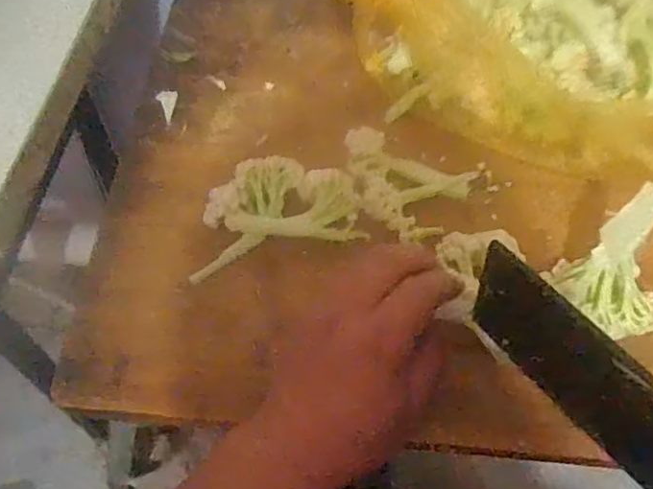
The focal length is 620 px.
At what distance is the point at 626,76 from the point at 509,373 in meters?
0.275

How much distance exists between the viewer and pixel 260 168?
436mm

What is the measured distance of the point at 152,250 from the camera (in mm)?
441

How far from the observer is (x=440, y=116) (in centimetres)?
49.7

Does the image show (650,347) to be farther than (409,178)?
No

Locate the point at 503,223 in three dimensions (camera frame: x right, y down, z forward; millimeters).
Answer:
(129, -16, 466)

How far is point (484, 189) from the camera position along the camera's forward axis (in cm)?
48.5

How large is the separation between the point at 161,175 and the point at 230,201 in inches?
3.12

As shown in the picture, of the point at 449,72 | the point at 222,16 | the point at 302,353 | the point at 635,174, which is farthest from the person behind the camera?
the point at 222,16

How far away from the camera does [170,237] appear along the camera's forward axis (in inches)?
17.58

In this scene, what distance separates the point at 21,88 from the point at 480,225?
54.7 centimetres

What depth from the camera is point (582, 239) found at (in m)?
0.450

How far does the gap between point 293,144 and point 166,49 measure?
0.160 metres

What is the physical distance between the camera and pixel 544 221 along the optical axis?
1.520 ft

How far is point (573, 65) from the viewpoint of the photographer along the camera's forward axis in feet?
1.587

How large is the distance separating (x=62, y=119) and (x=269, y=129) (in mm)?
176

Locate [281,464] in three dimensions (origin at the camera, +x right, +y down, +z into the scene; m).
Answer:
(-0.027, 0.127, 0.360)

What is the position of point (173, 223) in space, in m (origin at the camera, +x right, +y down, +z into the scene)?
(-0.115, -0.015, 0.452)

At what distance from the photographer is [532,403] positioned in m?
0.389

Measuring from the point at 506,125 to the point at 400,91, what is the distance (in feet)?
0.287

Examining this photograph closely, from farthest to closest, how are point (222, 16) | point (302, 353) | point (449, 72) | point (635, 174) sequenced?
point (222, 16) → point (449, 72) → point (635, 174) → point (302, 353)

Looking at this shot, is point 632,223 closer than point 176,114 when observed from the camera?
Yes

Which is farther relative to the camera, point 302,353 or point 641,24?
point 641,24
